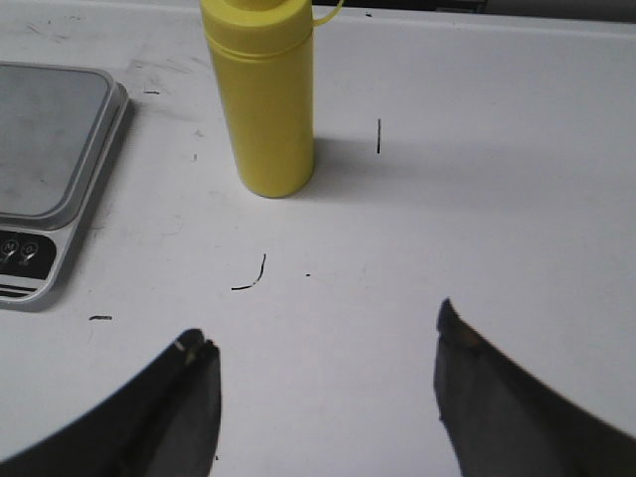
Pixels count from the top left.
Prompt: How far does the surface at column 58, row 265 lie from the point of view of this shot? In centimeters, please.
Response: 34.0

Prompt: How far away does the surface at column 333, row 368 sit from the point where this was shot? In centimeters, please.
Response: 32.6

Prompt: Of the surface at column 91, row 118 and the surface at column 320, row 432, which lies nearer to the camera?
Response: surface at column 320, row 432

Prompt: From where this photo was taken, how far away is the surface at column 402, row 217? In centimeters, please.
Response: 38.4

